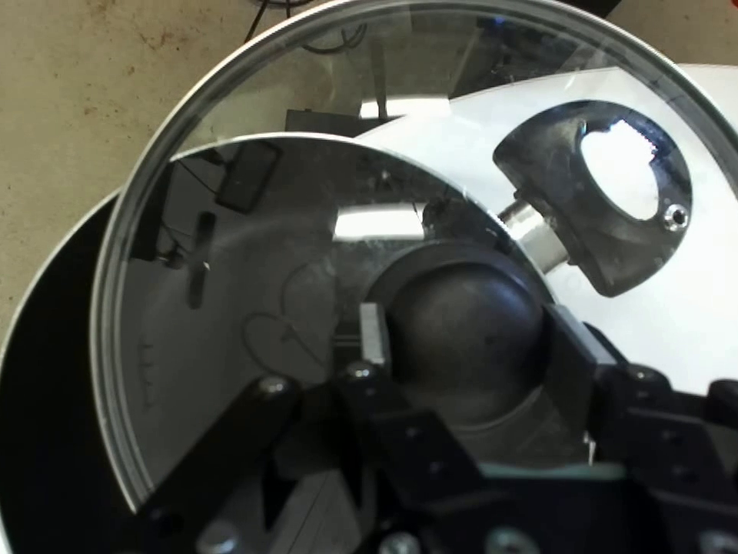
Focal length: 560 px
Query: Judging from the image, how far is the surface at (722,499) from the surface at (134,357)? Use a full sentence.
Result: The distance from the surface at (722,499) to the surface at (134,357) is 0.184 m.
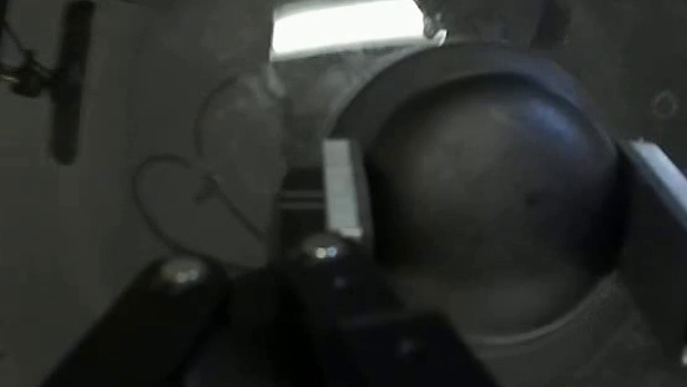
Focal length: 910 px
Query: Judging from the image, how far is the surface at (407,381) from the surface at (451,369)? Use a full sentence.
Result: The distance from the surface at (407,381) to the surface at (451,369) is 0.005 m.
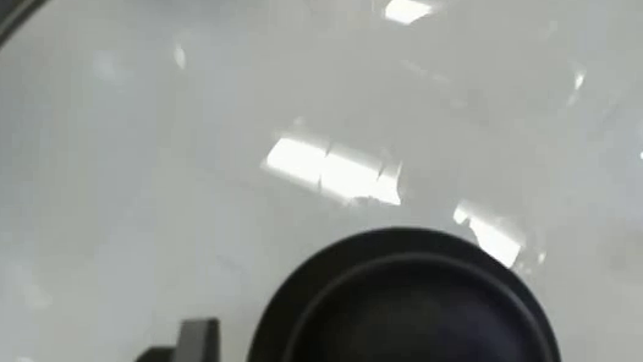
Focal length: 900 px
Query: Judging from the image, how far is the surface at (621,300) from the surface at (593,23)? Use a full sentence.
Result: The distance from the surface at (621,300) to the surface at (593,23) is 0.067 m.
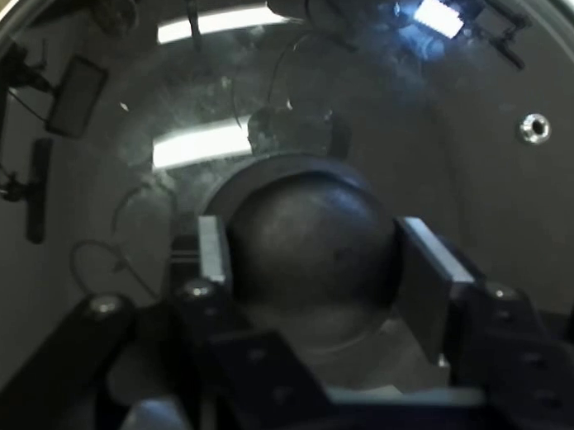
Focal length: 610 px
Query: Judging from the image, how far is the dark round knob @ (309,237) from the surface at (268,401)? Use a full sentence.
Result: The distance from the dark round knob @ (309,237) to the surface at (268,401) is 0.079 m.
